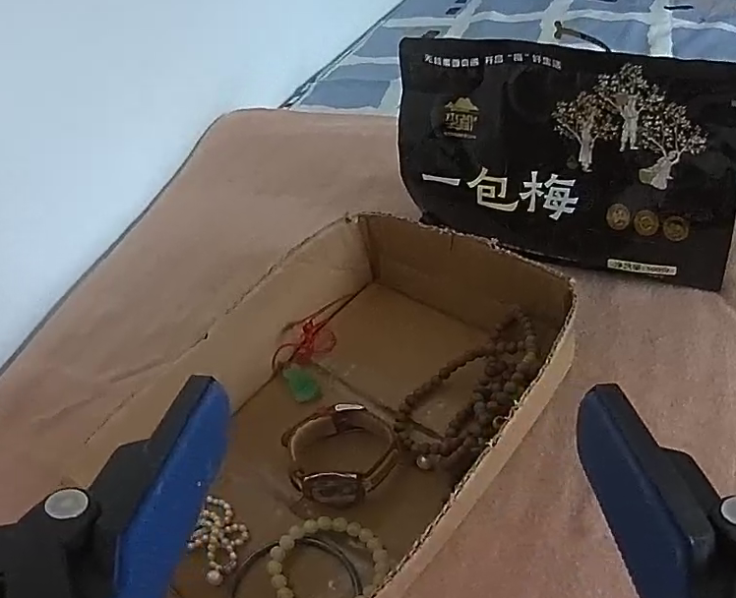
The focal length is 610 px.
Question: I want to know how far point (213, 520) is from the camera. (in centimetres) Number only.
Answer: 31.3

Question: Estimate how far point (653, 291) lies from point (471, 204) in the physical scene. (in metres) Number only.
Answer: 0.139

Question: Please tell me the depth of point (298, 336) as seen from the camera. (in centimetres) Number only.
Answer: 39.7

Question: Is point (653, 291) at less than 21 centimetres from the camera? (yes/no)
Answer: No

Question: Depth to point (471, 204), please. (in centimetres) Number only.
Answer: 41.1

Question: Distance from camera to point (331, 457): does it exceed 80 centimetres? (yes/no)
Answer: No

